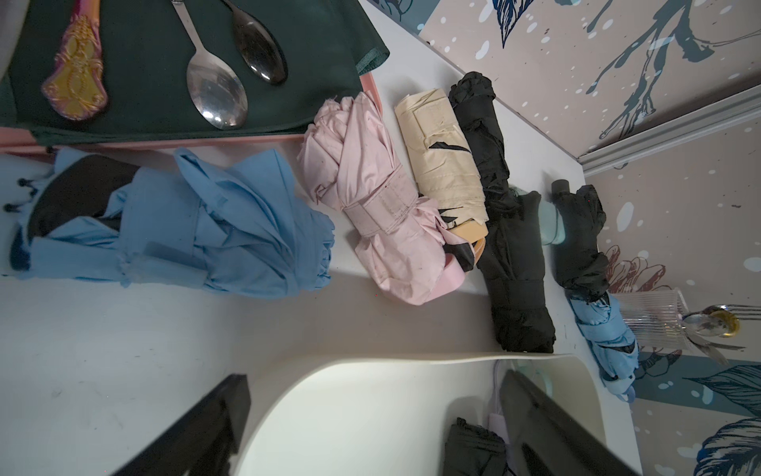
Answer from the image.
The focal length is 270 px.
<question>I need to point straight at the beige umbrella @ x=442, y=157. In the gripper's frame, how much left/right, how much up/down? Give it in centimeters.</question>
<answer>7.2 cm right, then 2.6 cm up.</answer>
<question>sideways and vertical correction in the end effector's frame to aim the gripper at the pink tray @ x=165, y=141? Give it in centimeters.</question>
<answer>13.7 cm left, then 5.9 cm up.</answer>
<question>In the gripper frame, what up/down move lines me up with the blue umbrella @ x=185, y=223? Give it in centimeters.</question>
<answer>2.9 cm up.</answer>
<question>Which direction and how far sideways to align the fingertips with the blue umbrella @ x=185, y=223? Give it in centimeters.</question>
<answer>9.9 cm left.</answer>
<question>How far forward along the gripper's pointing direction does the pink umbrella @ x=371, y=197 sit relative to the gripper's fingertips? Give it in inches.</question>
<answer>Around 5.3 in.</answer>
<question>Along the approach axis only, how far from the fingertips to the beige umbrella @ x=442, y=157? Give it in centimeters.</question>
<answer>Around 22.6 cm.</answer>
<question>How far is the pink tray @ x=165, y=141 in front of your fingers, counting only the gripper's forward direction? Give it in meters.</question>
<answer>Around 0.118 m.</answer>
